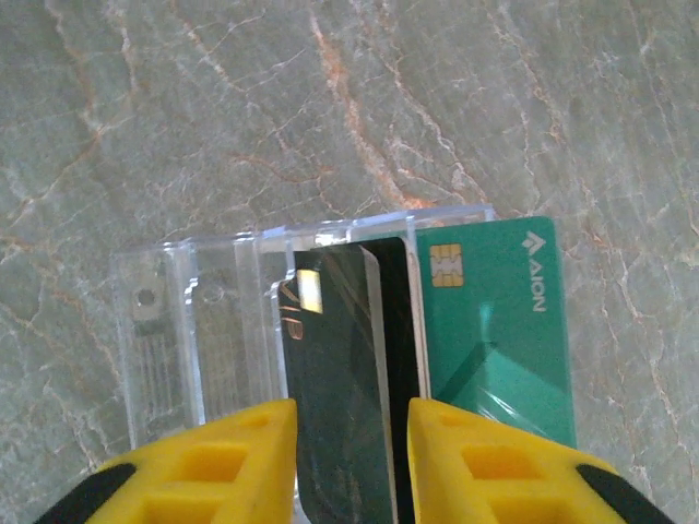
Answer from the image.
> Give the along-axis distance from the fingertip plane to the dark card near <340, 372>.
0.4 inches
